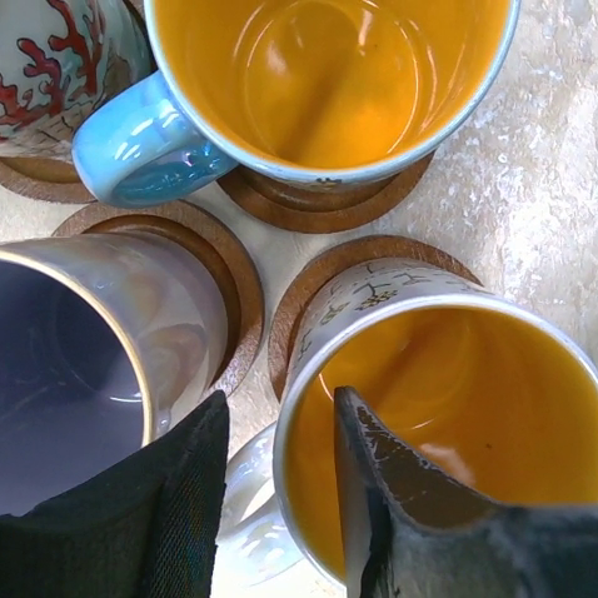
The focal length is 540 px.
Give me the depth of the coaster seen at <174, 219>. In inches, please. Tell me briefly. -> 10 inches, roughly.
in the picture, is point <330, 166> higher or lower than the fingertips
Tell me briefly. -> In the picture, point <330, 166> appears higher than the fingertips.
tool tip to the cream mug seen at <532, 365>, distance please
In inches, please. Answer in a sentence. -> The fingertips are 3 inches from the cream mug seen at <532, 365>.
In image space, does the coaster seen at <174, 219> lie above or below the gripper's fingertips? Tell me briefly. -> In the photo, the coaster seen at <174, 219> is above the gripper's fingertips.
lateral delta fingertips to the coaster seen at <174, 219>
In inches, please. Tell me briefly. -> Looks like 2 inches to the left.
